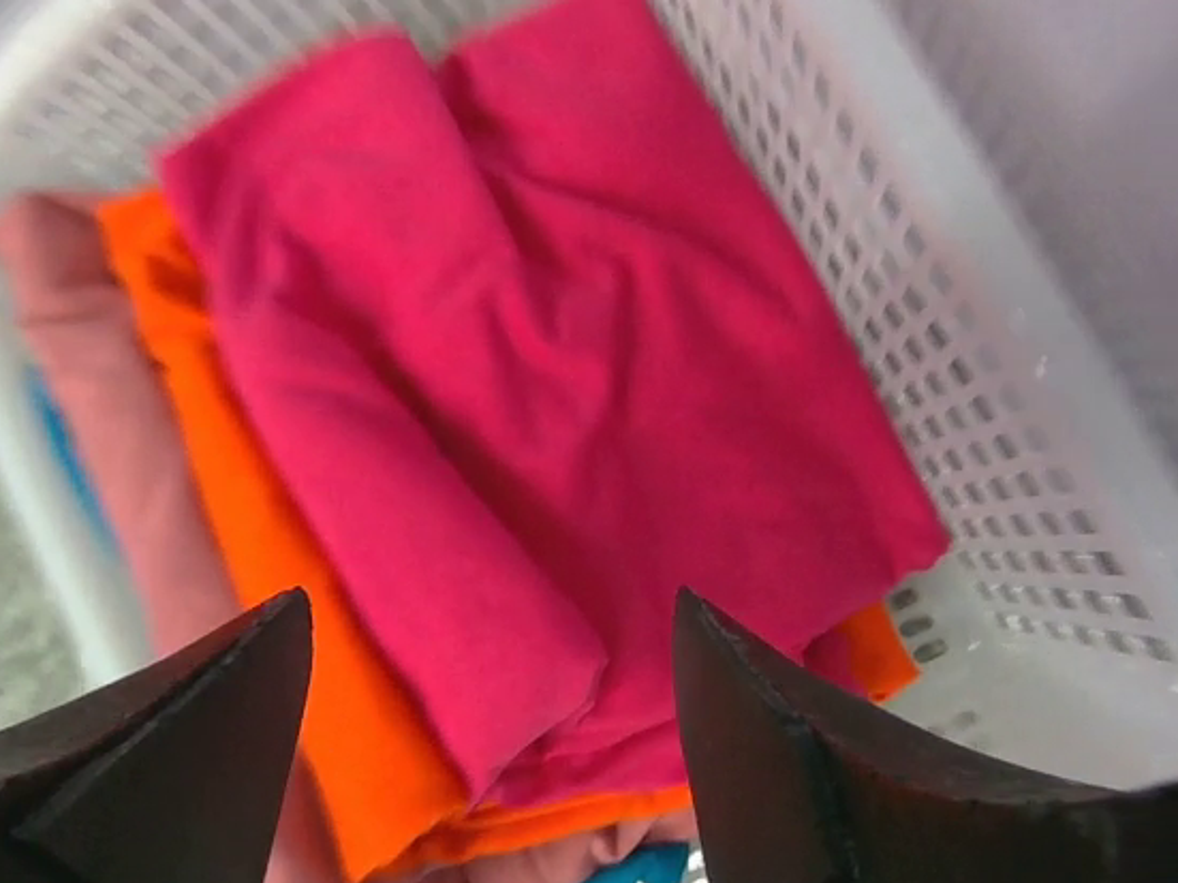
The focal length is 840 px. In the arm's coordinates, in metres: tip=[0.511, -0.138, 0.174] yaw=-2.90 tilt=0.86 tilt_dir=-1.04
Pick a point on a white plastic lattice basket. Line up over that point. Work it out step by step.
White plastic lattice basket: pixel (1014, 428)
Spot straight below the gripper: (588, 565)
Offset right in the picture ≈ 0.096 m
Offset up in the picture ≈ 0.034 m
Picture right, in the arm's axes = (cos(yaw), sin(yaw)) = (cos(-2.90), sin(-2.90)) = (-0.971, -0.239)
Picture up, in the arm's axes = (-sin(yaw), cos(yaw)) = (0.239, -0.971)
Move = offset right · picture right + offset up · picture up = 0.096 · (-0.971, -0.239) + 0.034 · (0.239, -0.971) = (-0.085, -0.056) m
Target = tip + move = (0.511, -0.138) + (-0.085, -0.056) = (0.426, -0.194) m
Distance to move = √((-0.085)² + (-0.056)²) = 0.102 m
Lined up before the move (within 0.02 m)? 0.102 ≥ 0.02, so no
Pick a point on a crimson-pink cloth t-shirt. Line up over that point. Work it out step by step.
Crimson-pink cloth t-shirt: pixel (544, 364)
Spot straight below the gripper: (588, 565)
Offset right in the picture ≈ -0.013 m
Offset up in the picture ≈ 0.052 m
Picture right, in the arm's axes = (cos(yaw), sin(yaw)) = (cos(-2.90), sin(-2.90)) = (-0.971, -0.239)
Picture up, in the arm's axes = (-sin(yaw), cos(yaw)) = (0.239, -0.971)
Move = offset right · picture right + offset up · picture up = -0.013 · (-0.971, -0.239) + 0.052 · (0.239, -0.971) = (0.025, -0.047) m
Target = tip + move = (0.511, -0.138) + (0.025, -0.047) = (0.536, -0.185) m
Distance to move = √(0.025² + (-0.047)²) = 0.053 m
Lined up before the move (within 0.02 m)? 0.053 ≥ 0.02, so no
